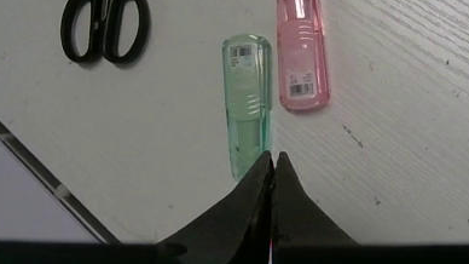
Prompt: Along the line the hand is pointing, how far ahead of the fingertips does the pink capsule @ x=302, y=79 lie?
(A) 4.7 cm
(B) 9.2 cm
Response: B

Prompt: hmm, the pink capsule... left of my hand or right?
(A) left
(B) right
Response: B

